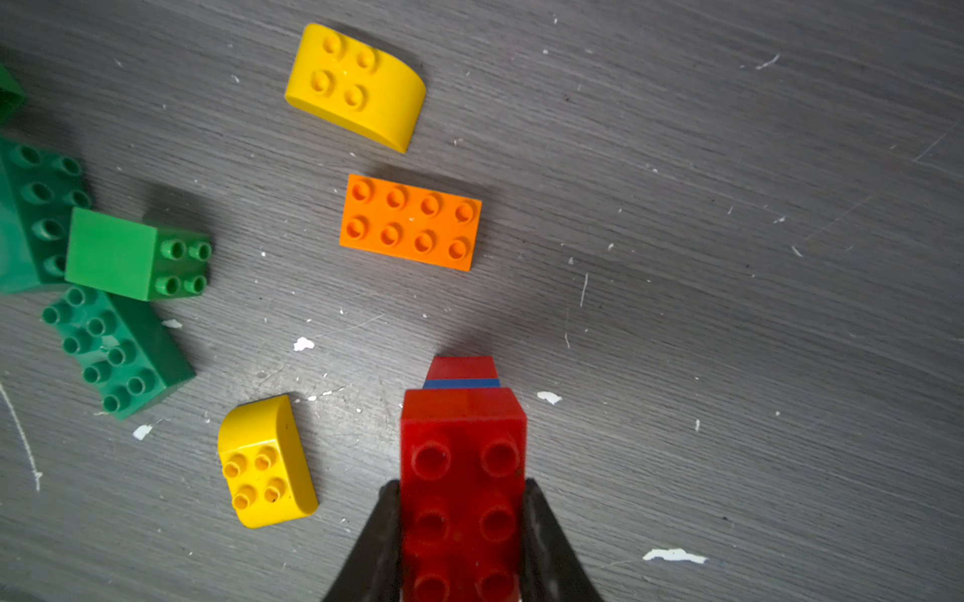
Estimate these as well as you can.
**Question:** How far do the arm's fingertips sit from the red brick seen at (461, 494)? Answer in millimetres.
**Answer:** 14 mm.

